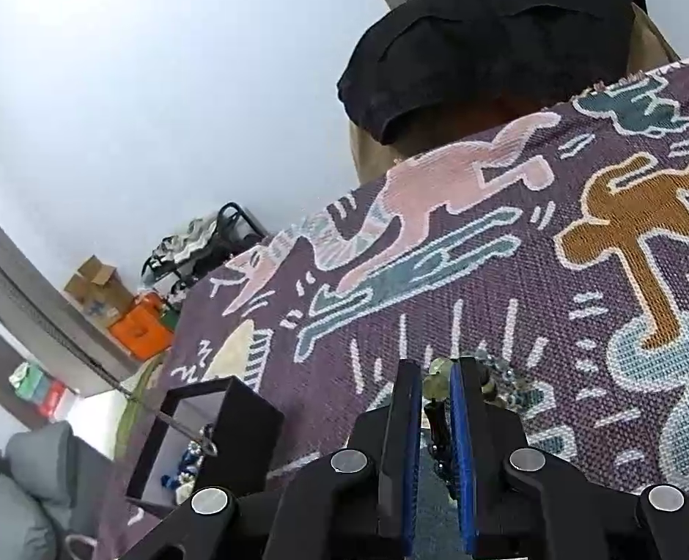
Comparing how far the spot at pixel (x=269, y=333) and the spot at pixel (x=523, y=476) are from the camera, the farther is the spot at pixel (x=269, y=333).
The depth of the spot at pixel (x=668, y=481) is 155 mm.
Between the spot at pixel (x=668, y=481) and the spot at pixel (x=130, y=284), the distance is 2739 mm.
The spot at pixel (x=130, y=284) has a depth from the camera of 2488 mm.
The distance between the lens and the spot at pixel (x=189, y=202) is 2060 mm.
